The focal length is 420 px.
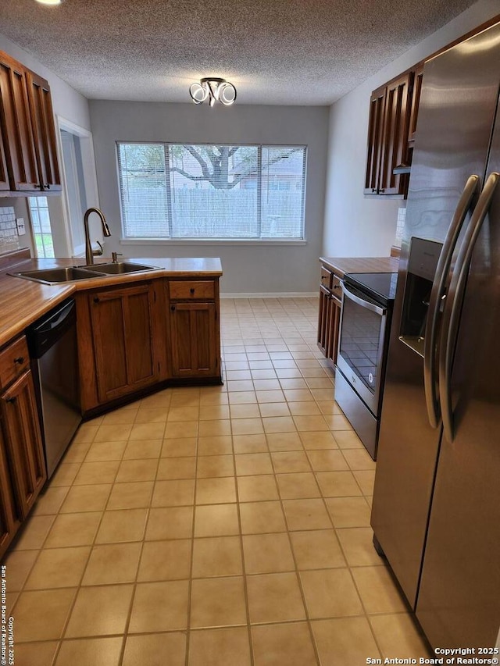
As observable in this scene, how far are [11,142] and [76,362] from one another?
52.6 inches

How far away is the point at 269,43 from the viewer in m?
3.12

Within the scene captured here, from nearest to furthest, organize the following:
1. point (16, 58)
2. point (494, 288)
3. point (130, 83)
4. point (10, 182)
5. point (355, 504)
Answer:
point (494, 288) < point (355, 504) < point (10, 182) < point (16, 58) < point (130, 83)

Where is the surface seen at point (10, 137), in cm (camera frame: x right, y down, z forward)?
(-139, -113, 244)

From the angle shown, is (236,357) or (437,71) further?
(236,357)

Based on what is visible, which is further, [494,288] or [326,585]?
[326,585]

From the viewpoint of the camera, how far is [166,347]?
10.3 feet

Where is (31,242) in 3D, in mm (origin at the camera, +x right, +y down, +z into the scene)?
(-1804, -749, 3473)

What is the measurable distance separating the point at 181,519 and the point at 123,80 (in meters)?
4.21

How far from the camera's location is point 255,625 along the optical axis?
4.76 feet

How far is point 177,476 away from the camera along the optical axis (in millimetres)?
2219

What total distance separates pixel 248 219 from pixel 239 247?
0.41m

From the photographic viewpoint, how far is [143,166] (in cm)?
555

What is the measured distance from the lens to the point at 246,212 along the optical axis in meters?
5.84

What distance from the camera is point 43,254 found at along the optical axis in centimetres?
412

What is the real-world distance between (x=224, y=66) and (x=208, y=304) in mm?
2275

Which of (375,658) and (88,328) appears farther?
(88,328)

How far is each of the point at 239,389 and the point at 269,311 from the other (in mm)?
2341

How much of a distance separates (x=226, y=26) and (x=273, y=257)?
11.0 feet

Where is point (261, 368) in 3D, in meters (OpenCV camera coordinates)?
(0.10, 0.31, 3.65)

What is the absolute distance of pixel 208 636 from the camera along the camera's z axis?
1412 millimetres

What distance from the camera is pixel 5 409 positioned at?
5.32 ft

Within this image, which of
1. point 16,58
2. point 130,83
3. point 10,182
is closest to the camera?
point 10,182
